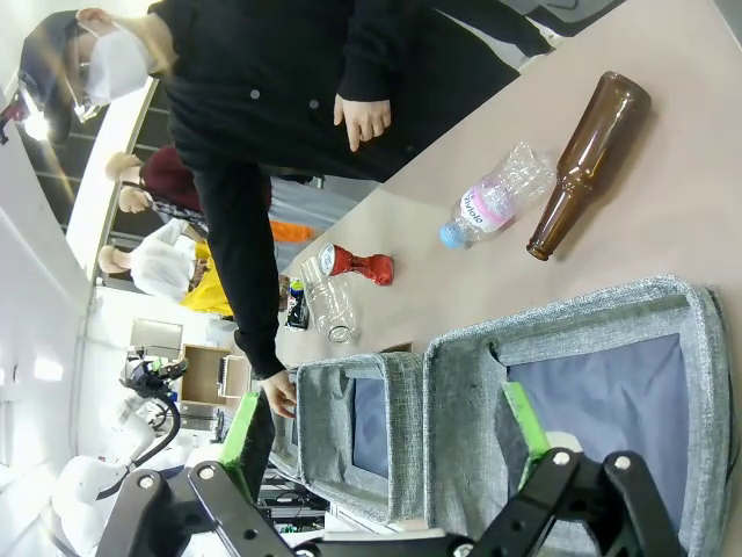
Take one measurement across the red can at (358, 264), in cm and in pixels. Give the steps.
True size ≈ 12.9 cm
Edges: (317, 257), (393, 271)
Apparent size = √((393 - 317)² + (271 - 257)²) = 77 px
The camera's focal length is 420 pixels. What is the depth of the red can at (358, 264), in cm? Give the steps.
Distance from the camera = focal length · true size / apparent size = 420 · 12.9 / 77 = 70.4 cm
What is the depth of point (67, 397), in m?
3.59
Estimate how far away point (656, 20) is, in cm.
29.3
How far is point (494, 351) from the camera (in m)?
0.45
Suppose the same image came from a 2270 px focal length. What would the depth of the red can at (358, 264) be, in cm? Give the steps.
Distance from the camera = focal length · true size / apparent size = 2270 · 12.9 / 77 = 380.3 cm
